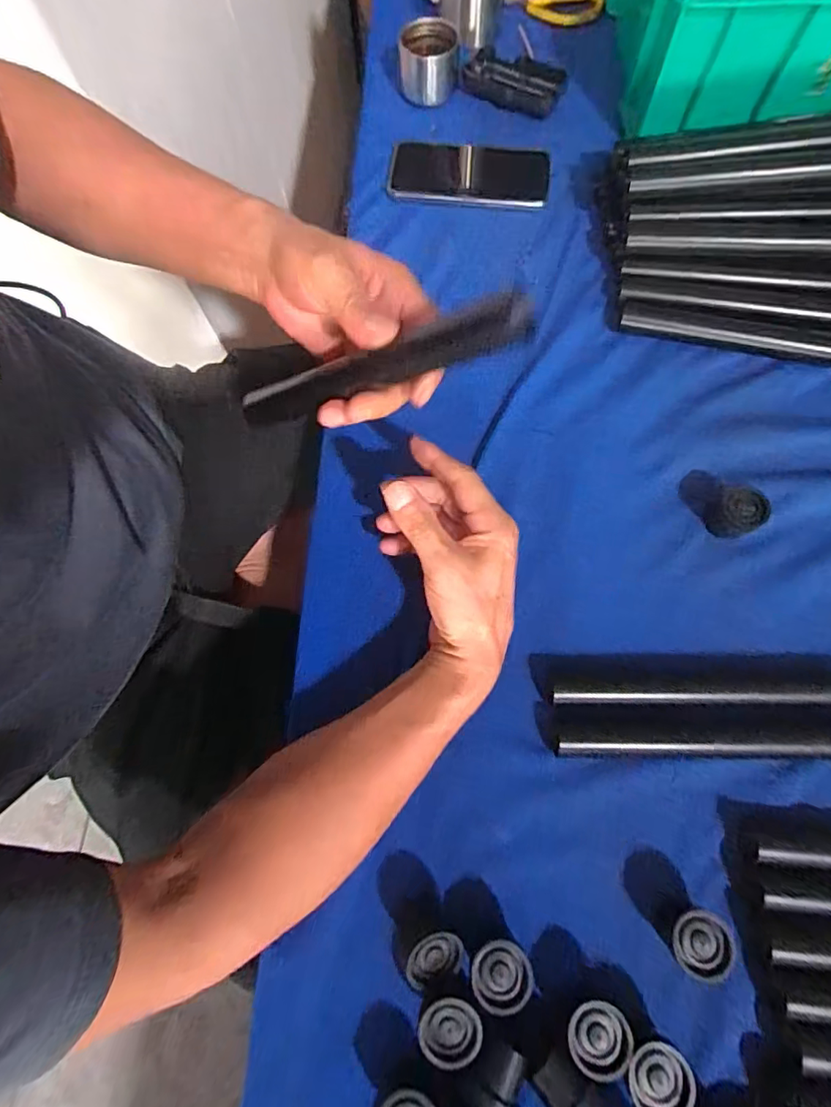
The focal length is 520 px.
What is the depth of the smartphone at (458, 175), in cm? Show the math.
Edges: (388, 169), (550, 181)
Actual size across the view ~ 16.8 cm
Size in pixels = sqrt((550 - 388)**2 + (181 - 169)**2) = 162 px
Distance = focal length * actual size / size in pixels = 520 * 16.8 / 162 = 53.9 cm
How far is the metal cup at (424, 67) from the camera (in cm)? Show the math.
Edges: (427, 16), (427, 107)
Actual size across the view ~ 9.9 cm
Size in pixels = 107 - 16 = 91 px
Distance = focal length * actual size / size in pixels = 520 * 9.9 / 91 = 56.6 cm
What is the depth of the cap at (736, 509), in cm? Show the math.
Edges: (702, 512), (771, 512)
Actual size across the view ~ 5.3 cm
Size in pixels = 771 - 702 = 69 px
Distance = focal length * actual size / size in pixels = 520 * 5.3 / 69 = 39.9 cm
